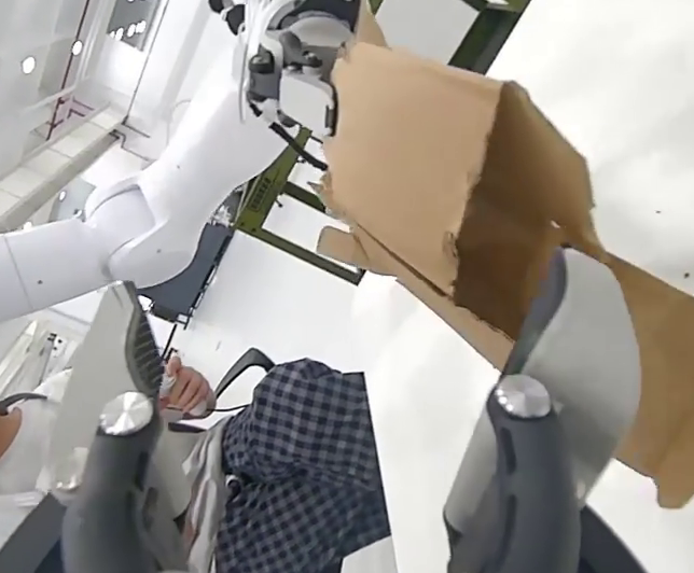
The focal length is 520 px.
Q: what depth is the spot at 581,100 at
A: 442 mm
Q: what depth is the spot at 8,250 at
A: 507 mm
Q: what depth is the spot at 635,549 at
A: 265 mm
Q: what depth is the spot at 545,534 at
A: 69 mm
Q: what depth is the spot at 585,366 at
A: 87 mm
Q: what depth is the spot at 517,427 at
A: 80 mm
